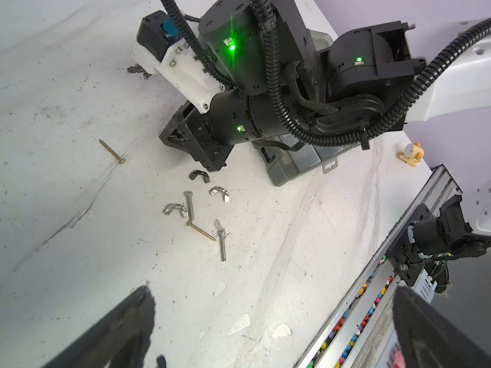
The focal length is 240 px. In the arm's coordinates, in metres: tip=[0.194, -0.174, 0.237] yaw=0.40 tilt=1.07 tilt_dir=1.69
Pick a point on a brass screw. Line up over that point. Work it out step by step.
Brass screw: pixel (122, 161)
Spot straight below the gripper: (181, 314)
Error right in the picture ≈ -0.098 m
Error up in the picture ≈ 0.152 m
Picture right, in the arm's axes = (cos(yaw), sin(yaw)) = (cos(0.40), sin(0.40)) = (0.921, 0.389)
Picture up, in the arm's axes = (-sin(yaw), cos(yaw)) = (-0.389, 0.921)
Move = error right · picture right + error up · picture up = -0.098 · (0.921, 0.389) + 0.152 · (-0.389, 0.921) = (-0.149, 0.102) m
Goal = tip + move = (0.194, -0.174) + (-0.149, 0.102) = (0.045, -0.072) m
Length of the move = √((-0.149)² + 0.102²) = 0.181 m
Lined up before moving (within 0.02 m)? 0.181 ≥ 0.02, so no
